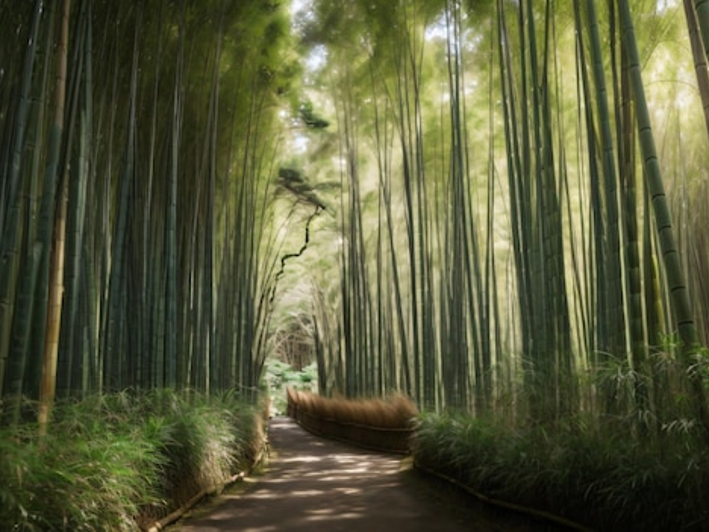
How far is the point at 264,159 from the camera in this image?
9474 mm

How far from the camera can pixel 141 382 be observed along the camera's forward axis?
527cm

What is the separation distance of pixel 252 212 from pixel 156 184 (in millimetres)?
2661

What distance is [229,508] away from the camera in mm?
4261

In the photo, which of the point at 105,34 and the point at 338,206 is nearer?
the point at 105,34

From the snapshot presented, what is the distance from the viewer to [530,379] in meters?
4.04

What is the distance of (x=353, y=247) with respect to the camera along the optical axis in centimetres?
941

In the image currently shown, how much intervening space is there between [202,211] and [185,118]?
111 centimetres

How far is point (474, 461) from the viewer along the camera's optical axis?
14.1 ft

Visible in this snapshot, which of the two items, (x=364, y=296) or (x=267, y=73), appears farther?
(x=364, y=296)

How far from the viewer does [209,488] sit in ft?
14.5

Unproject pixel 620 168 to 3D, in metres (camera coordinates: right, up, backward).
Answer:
(1.48, 0.54, -3.71)

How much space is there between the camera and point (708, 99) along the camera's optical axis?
2703mm

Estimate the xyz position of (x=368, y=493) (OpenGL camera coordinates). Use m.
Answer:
(0.10, -1.67, -4.81)

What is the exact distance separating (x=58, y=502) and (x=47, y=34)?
2280 millimetres

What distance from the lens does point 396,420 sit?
7536mm

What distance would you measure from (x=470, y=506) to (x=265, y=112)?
5734mm

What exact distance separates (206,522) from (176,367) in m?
2.31

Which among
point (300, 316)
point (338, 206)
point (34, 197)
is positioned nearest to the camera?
point (34, 197)

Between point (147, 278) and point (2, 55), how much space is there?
2290 millimetres

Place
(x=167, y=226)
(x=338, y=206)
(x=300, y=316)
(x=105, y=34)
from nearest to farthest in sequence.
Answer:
(x=105, y=34) → (x=167, y=226) → (x=338, y=206) → (x=300, y=316)

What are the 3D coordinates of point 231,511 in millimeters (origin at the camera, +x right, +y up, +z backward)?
(-792, -1572, -4156)

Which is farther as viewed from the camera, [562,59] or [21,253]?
[562,59]
